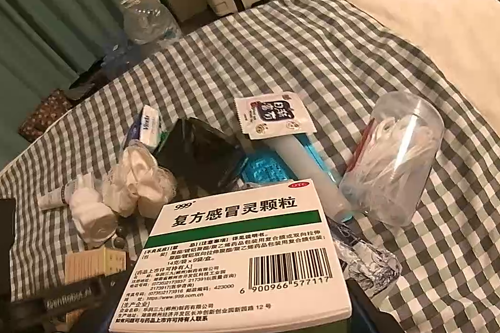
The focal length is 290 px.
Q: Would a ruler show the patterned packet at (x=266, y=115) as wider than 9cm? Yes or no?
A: No.
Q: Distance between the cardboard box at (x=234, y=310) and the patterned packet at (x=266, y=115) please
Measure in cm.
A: 19.9cm.
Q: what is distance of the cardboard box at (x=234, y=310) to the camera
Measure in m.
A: 0.082m.
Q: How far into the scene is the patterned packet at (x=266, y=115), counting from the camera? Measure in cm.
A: 24.8cm.
